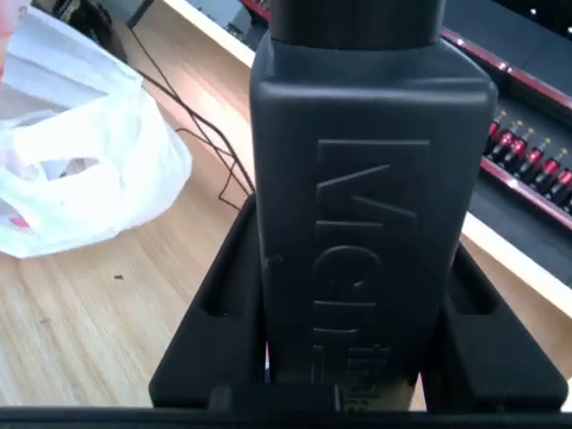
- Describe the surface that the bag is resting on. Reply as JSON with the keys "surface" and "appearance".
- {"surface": "tabletop or counter", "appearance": "light brown wood grain"}
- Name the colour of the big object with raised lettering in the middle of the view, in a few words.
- Black
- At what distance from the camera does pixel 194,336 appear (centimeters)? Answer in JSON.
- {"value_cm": 7.3}
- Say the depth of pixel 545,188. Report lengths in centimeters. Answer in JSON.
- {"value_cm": 162.8}
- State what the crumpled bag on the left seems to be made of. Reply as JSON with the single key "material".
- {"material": "thin plastic"}
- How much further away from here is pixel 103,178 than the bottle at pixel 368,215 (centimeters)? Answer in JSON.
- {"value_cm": 22.7}
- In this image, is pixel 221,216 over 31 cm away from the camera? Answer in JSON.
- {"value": true}
